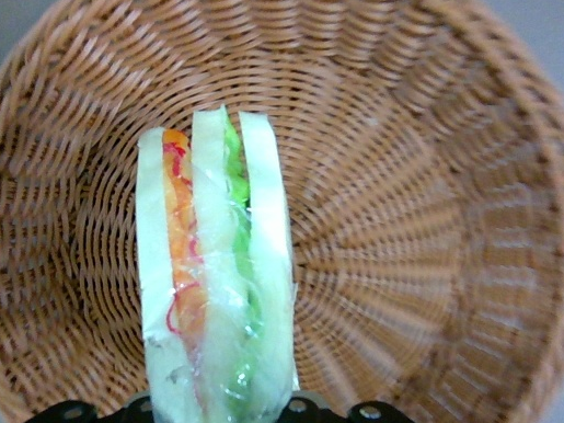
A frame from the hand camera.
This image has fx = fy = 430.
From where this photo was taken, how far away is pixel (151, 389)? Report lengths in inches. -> 4.2 inches.
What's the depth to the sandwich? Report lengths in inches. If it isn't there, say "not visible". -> 4.6 inches.
